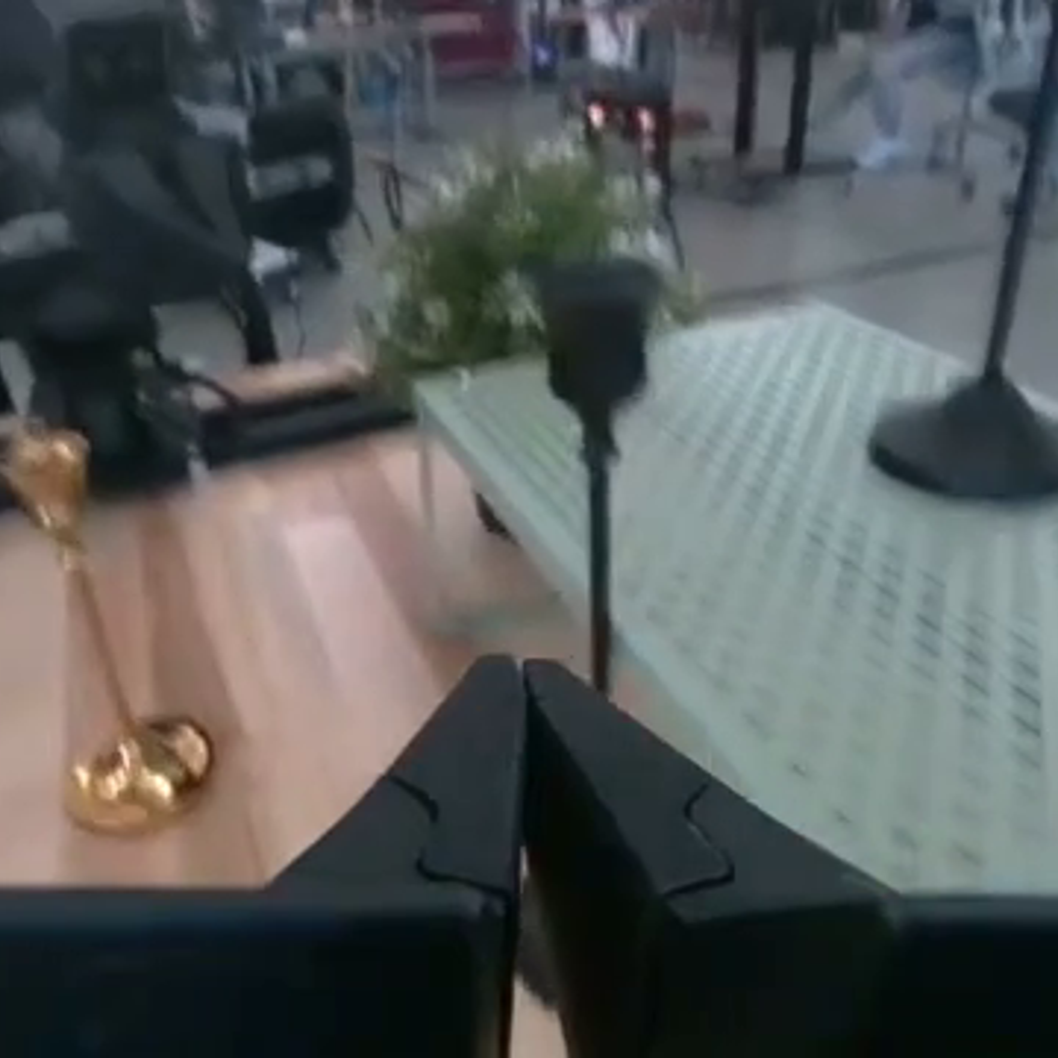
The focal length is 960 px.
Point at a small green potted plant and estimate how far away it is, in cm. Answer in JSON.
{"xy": [530, 207], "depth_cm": 45.0}
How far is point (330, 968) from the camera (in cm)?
3.6
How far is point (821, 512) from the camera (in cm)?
30.7
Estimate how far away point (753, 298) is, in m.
3.325
